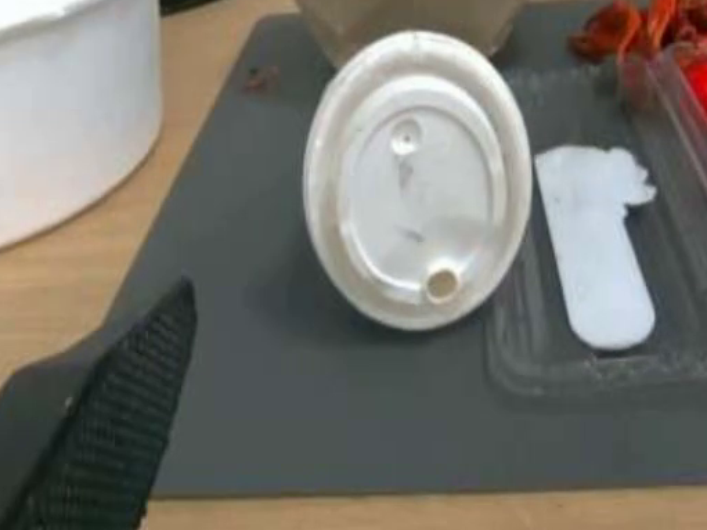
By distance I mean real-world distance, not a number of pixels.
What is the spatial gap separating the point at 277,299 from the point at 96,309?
8.7cm

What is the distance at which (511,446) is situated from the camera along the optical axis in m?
0.23

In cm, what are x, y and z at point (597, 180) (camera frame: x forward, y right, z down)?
(33.2, 12.4, -3.2)

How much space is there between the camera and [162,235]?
1.177 feet

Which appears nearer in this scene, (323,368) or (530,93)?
(323,368)

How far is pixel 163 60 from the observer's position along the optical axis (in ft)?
1.74

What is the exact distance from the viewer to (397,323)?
272 mm

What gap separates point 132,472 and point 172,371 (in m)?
0.02

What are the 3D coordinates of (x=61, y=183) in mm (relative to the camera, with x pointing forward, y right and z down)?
(367, -152, -32)

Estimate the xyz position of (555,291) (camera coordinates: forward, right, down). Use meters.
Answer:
(0.285, 0.087, 0.009)

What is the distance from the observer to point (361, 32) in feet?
1.40

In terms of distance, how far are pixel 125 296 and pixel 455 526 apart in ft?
0.60

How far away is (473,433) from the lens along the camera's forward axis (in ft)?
0.79

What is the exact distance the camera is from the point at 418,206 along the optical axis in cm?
25.6

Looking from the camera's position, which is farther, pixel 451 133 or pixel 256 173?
pixel 256 173

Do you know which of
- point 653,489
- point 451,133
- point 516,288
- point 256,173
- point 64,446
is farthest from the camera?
point 256,173

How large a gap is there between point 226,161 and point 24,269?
4.50 inches

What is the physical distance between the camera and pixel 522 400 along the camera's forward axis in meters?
0.25

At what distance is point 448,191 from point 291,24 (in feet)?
1.12

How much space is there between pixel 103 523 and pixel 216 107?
15.20 inches

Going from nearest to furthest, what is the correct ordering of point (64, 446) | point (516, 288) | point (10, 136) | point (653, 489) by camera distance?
point (64, 446) < point (653, 489) < point (516, 288) < point (10, 136)

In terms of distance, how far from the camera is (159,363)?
11.0 centimetres

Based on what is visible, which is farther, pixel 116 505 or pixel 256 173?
pixel 256 173
